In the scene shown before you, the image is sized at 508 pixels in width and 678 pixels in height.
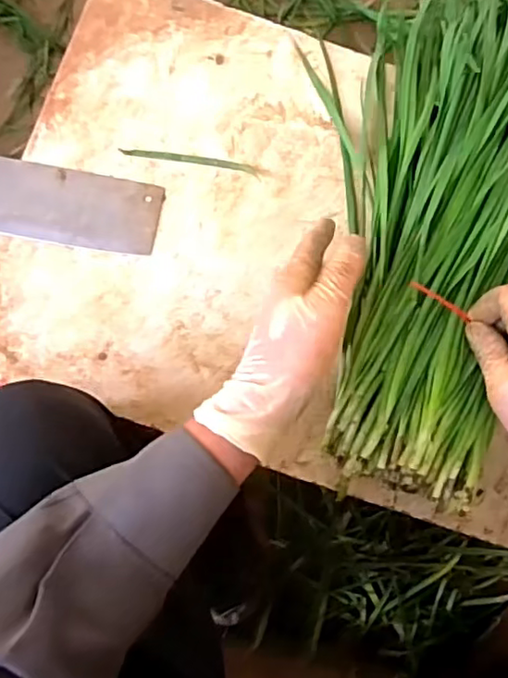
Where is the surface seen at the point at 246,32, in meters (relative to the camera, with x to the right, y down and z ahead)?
(-0.002, -0.290, 0.580)

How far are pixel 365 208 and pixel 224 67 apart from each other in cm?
19.3

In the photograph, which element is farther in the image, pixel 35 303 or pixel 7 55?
pixel 7 55

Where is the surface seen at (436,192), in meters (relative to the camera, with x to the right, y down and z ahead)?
(0.152, -0.119, 0.472)

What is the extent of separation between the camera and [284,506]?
2.680 ft

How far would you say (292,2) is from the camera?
2.948ft

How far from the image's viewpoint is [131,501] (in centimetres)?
35.4

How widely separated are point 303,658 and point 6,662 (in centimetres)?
49.9

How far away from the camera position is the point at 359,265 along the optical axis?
0.40 meters

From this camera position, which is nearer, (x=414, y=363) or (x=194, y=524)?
(x=194, y=524)

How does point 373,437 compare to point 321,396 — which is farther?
point 321,396

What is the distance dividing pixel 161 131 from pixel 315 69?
15.5cm

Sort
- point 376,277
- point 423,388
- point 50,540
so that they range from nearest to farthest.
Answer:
1. point 50,540
2. point 423,388
3. point 376,277

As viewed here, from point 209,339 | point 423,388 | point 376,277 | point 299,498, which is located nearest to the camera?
point 423,388

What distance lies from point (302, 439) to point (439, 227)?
0.710 feet

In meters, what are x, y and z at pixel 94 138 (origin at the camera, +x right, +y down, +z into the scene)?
(-0.139, -0.182, 0.578)

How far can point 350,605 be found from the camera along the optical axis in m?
0.76

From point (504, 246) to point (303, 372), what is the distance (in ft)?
0.67

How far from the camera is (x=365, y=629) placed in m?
0.75

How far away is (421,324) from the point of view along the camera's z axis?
1.436 feet

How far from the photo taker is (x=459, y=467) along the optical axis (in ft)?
1.43

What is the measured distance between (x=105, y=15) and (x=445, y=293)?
1.369ft

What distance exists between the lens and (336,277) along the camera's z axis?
38.9 centimetres
